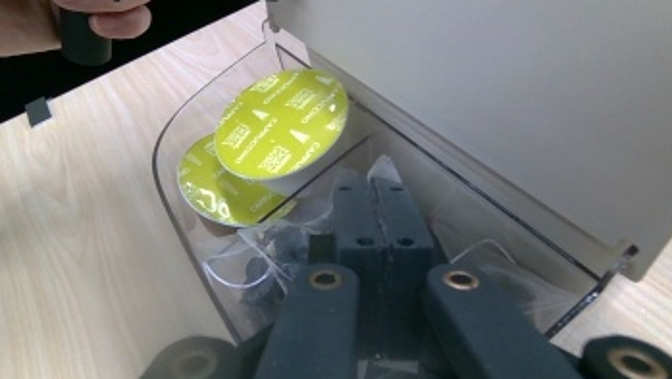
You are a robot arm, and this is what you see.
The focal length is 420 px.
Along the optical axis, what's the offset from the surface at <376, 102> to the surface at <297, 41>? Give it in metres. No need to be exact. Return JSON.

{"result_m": 0.03}

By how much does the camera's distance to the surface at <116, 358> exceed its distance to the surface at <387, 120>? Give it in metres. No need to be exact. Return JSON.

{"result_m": 0.09}

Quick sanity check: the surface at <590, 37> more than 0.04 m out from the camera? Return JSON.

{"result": true}

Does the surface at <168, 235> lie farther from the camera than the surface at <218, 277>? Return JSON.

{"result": true}

